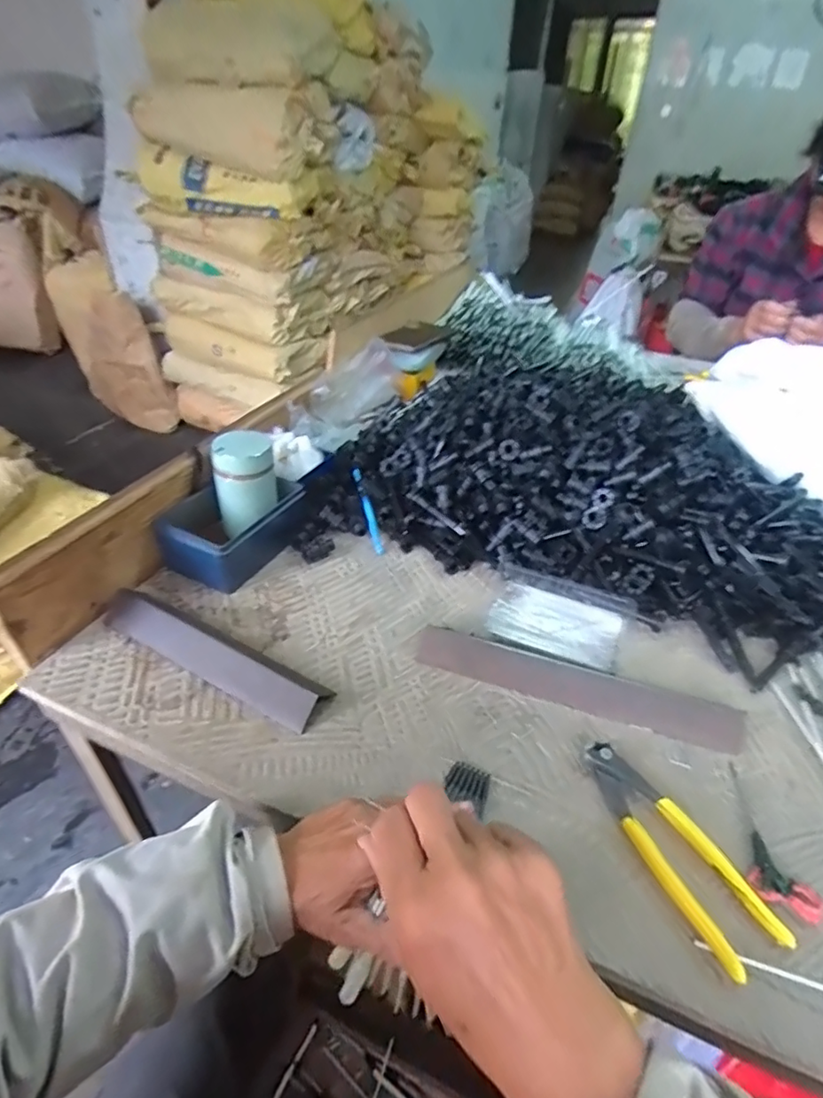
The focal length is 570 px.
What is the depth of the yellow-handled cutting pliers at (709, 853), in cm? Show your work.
Edge pixels: (585, 752), (796, 939)
Actual size across the line of sight ≈ 20.1 cm
Apparent size = √((796 − 585)² + (939 − 752)²) = 282 px
Depth = focal length × actual size / apparent size = 570 × 20.1 / 282 = 40.6 cm
